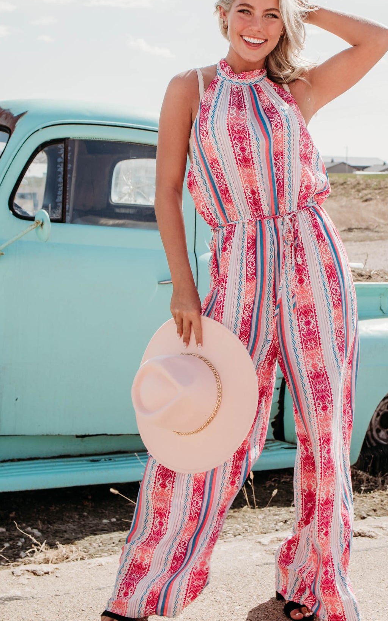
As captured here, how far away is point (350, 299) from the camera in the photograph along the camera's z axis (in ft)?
7.36

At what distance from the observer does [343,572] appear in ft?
7.32

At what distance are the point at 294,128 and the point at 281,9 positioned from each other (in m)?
0.32

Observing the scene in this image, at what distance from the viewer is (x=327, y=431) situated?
7.21ft

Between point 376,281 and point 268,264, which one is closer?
point 268,264

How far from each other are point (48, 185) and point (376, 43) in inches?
63.2

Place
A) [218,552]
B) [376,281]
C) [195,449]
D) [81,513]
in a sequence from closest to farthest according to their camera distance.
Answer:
[195,449]
[218,552]
[81,513]
[376,281]

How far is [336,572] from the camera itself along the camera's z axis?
2219 mm

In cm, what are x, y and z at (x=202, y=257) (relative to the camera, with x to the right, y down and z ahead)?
(4, -24, 356)

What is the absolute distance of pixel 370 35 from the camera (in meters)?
2.32

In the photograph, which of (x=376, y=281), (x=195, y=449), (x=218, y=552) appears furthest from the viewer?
(x=376, y=281)

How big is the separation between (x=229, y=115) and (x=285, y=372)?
73cm

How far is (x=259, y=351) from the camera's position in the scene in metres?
2.23

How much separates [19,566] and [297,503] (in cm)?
114

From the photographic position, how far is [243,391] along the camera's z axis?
84.8 inches

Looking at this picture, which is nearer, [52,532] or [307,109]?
[307,109]

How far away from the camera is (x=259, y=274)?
219cm

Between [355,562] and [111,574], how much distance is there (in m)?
0.86

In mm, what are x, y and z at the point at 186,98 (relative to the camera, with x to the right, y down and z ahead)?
(-20, -592, 2220)

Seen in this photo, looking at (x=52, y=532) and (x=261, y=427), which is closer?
(x=261, y=427)

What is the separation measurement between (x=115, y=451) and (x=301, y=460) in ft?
4.54

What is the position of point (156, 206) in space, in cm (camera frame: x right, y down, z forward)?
(-11, -29, 224)

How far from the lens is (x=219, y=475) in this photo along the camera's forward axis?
2199mm
